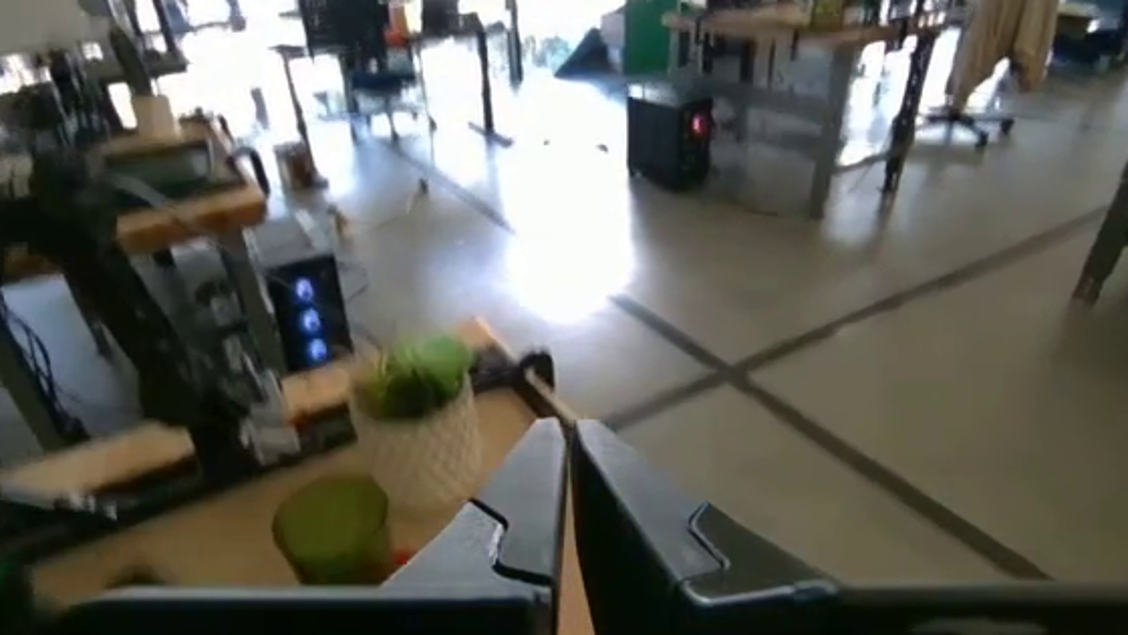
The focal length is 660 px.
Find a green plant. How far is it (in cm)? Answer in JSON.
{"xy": [413, 379], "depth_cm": 67.4}
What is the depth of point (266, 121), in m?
5.008
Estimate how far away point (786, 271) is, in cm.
302.5
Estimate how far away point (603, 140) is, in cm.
500.6
